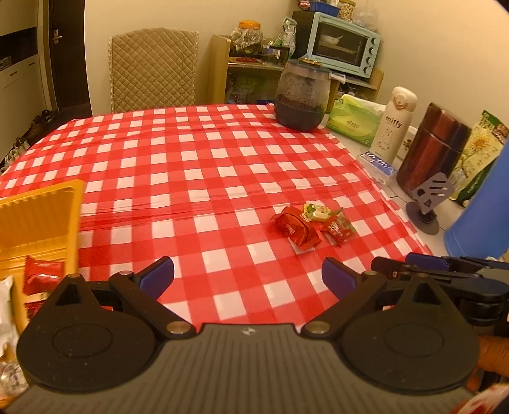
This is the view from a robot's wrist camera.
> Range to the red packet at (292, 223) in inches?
About 11.6 inches
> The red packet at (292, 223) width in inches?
About 1.5 inches
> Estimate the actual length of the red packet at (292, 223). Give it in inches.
About 2.3 inches
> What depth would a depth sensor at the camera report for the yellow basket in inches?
About 8.5 inches
